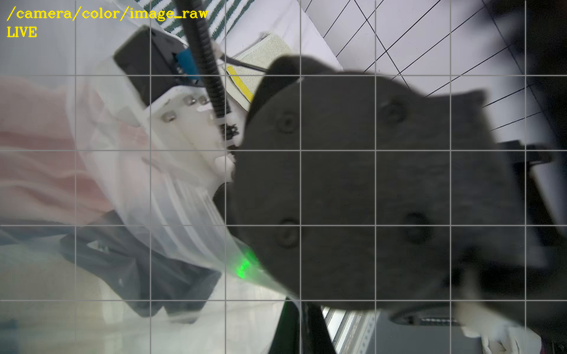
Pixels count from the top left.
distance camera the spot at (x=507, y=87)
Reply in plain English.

Roughly 0.395 metres.

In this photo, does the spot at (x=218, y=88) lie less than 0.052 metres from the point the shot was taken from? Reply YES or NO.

NO

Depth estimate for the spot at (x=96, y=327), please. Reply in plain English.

Maybe 0.181 metres.

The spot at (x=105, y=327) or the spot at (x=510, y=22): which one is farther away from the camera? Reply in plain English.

It's the spot at (x=510, y=22).

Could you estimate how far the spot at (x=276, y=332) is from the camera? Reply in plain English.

The camera is 0.066 metres from the spot at (x=276, y=332).

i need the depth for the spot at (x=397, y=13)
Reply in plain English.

Somewhere near 0.437 metres.

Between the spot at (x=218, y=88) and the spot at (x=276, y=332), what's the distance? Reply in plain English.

0.090 metres

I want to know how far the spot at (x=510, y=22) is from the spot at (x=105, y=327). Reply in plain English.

Just about 0.701 metres.

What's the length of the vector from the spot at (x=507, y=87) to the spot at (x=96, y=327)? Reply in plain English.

Approximately 0.711 metres.

